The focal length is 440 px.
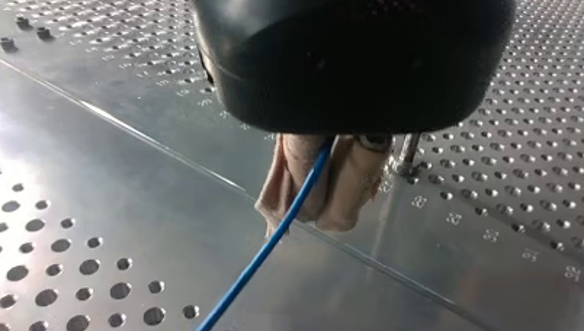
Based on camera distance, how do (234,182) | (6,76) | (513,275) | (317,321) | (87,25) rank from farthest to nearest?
(87,25)
(6,76)
(234,182)
(513,275)
(317,321)

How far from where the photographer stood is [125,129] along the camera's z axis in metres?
0.28

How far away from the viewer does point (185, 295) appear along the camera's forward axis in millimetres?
186

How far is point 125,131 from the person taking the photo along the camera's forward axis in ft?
0.91

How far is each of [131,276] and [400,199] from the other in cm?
14.2

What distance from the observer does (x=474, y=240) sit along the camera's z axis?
0.22 m

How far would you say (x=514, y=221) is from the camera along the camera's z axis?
23.5cm

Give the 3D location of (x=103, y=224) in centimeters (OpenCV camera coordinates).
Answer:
(-9.0, 2.8, 21.4)

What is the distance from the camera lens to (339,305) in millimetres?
186

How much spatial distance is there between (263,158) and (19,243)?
128 mm

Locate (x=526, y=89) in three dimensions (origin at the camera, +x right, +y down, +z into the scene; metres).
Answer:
(0.193, -0.063, 0.361)

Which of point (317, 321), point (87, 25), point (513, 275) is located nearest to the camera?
point (317, 321)

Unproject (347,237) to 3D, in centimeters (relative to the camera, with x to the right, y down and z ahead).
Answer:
(2.8, 3.6, 21.8)

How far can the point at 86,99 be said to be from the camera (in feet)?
0.98

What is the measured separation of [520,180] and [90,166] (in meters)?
0.25

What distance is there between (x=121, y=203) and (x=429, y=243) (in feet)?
0.51

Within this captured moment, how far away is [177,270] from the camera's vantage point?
0.20m

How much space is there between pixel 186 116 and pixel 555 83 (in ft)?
1.01

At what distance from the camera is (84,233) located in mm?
209

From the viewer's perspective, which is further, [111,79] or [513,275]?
[111,79]

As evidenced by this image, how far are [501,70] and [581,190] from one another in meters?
0.16

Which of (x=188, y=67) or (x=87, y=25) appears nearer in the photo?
(x=188, y=67)
